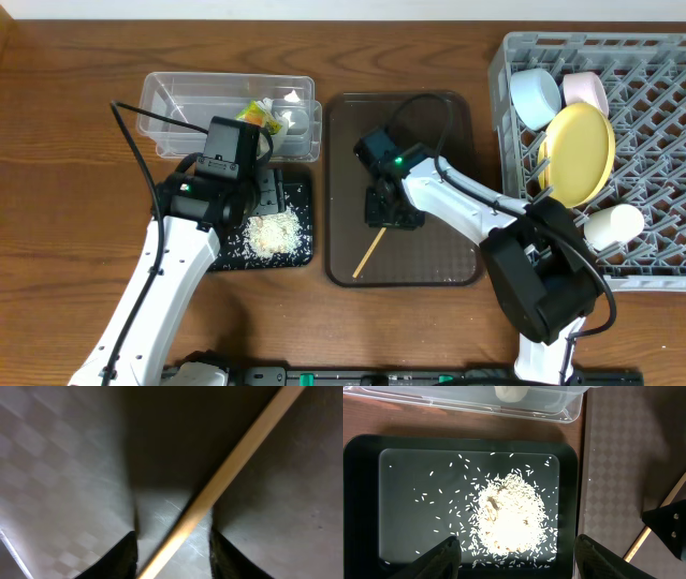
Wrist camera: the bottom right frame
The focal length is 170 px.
[request] How far must I push the gripper forward so the fingertips line up with the brown tray seen at (622,449)? Measure in centimetres.
[reply] 17.9
[request] Sideways move to line up with the brown tray seen at (622,449), please. Measure in centimetres. Count right as positive.
[reply] 15.6
[request] What is the vertical displacement of the brown tray seen at (622,449) from the gripper axis in the gripper's frame? Measure in centimetres. Use signs: + is down.
[reply] -0.4
[request] Tell me whether the jaws would still fall short of the black tray seen at (365,493) once pushed 20 cm along their axis.
[reply] no
[request] Would the gripper have to move left or right to meet the black tray seen at (365,493)?
[reply] left
